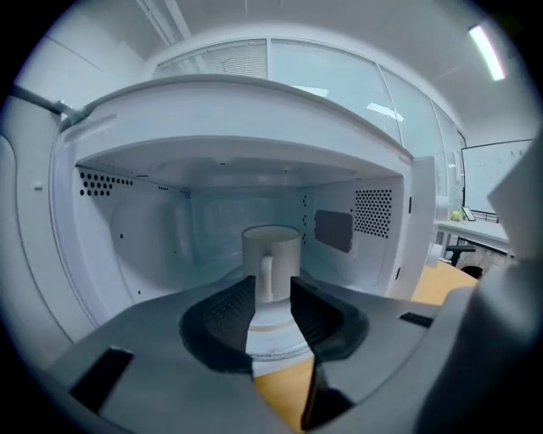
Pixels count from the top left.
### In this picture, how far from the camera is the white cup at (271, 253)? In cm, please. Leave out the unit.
14.3

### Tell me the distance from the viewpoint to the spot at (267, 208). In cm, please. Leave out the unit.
34.3

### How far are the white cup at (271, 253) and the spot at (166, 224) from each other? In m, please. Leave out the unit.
0.164

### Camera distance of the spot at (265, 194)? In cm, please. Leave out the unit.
33.5

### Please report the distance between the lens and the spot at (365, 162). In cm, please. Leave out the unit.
8.5

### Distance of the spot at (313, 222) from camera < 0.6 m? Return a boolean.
true

